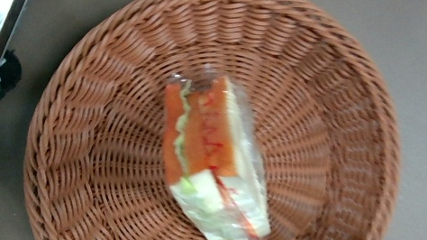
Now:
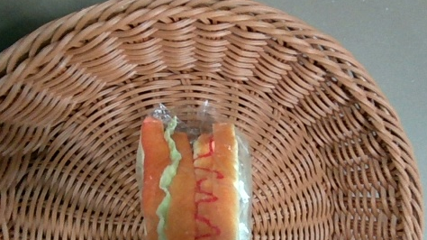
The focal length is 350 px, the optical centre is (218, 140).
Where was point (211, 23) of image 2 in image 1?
[201, 3]
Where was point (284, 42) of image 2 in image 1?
[258, 5]
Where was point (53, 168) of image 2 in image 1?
[111, 136]
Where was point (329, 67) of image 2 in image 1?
[296, 16]
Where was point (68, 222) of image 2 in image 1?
[130, 174]
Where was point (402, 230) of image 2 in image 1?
[380, 129]
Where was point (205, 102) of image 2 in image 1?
[208, 64]
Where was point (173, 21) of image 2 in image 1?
[174, 8]
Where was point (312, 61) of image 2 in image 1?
[282, 15]
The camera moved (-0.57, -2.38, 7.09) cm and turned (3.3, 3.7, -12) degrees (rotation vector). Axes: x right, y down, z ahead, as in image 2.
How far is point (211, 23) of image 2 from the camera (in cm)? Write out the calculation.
In image 1: (201, 3)
Lens distortion: small
With the camera's turn undone = (201, 3) rotated by (-3.3, -3.7, 12) degrees = (205, 22)
Disparity in x = 205 - 211 = -6 px, too small to triangulate
Depth ~ 18.7 cm
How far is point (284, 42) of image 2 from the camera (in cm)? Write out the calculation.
In image 1: (258, 5)
Lens distortion: small
With the camera's turn undone = (258, 5) rotated by (-3.3, -3.7, 12) degrees = (259, 37)
Disparity in x = 259 - 284 = -25 px
Pixels from centre = 259 - 218 = 41 px
Depth = (focal length * move right - pixels from centre * move ahead) / disparity = (350 * (-0.57) - 41 * 7.09) / (-25) = (-199.5 - 290.69) / (-25) = -490.19 / (-25) = 19.6 cm
